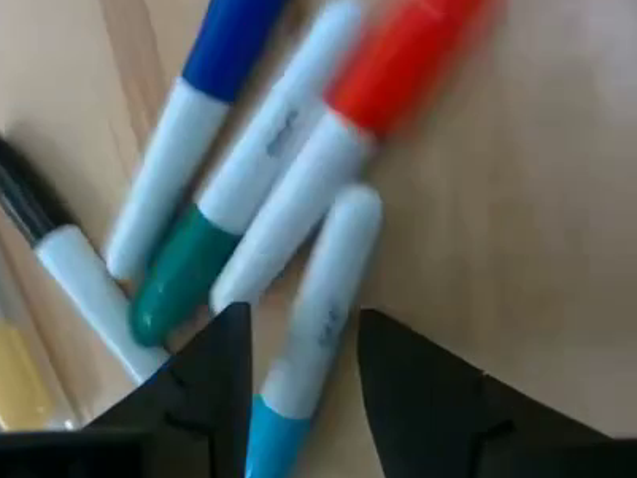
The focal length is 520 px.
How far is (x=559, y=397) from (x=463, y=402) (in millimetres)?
36

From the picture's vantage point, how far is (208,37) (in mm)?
97

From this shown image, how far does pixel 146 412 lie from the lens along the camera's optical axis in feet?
0.200

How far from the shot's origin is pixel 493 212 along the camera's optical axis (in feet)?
0.301

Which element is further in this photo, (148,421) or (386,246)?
(386,246)

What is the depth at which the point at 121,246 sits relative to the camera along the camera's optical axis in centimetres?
11.6

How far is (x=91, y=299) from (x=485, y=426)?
0.320 feet

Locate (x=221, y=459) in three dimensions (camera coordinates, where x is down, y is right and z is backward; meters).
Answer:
(0.030, -0.013, -0.069)

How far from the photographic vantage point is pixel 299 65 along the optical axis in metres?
0.097

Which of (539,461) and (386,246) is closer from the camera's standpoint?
(539,461)

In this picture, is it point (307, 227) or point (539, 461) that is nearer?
point (539, 461)

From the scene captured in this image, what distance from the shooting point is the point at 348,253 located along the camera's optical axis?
9.6cm

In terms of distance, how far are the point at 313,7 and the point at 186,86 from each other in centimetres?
2.9

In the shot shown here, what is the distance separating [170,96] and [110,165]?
0.027m

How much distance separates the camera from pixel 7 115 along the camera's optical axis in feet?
0.414

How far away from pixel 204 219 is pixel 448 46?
0.057 metres

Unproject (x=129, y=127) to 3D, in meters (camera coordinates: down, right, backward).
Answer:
(-0.026, -0.044, -0.116)

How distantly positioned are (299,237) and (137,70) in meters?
0.053

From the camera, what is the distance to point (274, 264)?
104mm

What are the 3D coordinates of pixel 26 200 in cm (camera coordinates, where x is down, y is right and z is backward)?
(-1.0, -7.4, -12.2)

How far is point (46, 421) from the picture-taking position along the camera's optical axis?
0.136m
